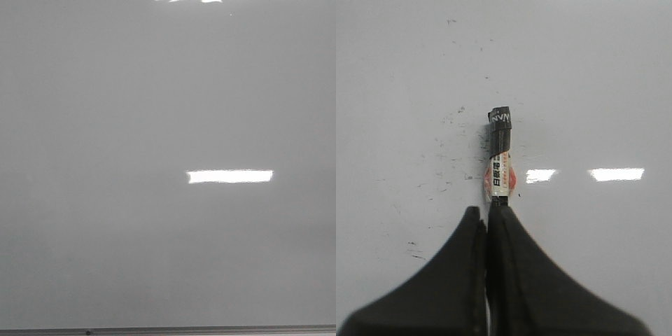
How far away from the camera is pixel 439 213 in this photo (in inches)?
12.82

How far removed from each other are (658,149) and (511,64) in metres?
0.162

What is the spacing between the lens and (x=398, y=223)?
32.5 centimetres

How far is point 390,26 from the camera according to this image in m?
0.339

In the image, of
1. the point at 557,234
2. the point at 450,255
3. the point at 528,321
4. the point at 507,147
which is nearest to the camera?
the point at 528,321

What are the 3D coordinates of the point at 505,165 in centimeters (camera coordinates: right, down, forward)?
(0.2, -0.2, 30.4)

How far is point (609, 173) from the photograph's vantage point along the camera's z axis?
1.082 ft

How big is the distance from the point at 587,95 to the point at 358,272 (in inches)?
10.82

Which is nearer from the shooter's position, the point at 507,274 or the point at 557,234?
the point at 507,274

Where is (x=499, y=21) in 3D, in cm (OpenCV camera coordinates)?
(-0.5, -14.7, 34.0)

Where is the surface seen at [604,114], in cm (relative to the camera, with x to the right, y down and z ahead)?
(9.6, -5.2, 33.3)

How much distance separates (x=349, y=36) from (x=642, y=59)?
11.48 inches

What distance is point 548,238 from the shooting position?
326mm

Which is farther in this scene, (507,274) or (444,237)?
(444,237)

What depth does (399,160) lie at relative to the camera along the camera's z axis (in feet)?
1.078

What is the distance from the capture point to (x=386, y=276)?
0.322m

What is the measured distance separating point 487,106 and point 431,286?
27.8 centimetres

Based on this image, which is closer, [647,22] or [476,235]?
[476,235]

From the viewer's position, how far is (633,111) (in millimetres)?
334

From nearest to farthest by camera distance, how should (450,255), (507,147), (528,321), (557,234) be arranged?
1. (528,321)
2. (450,255)
3. (507,147)
4. (557,234)

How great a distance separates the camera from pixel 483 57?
337mm

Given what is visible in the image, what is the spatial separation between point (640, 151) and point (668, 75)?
8.0cm

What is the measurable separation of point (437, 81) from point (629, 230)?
0.232 m
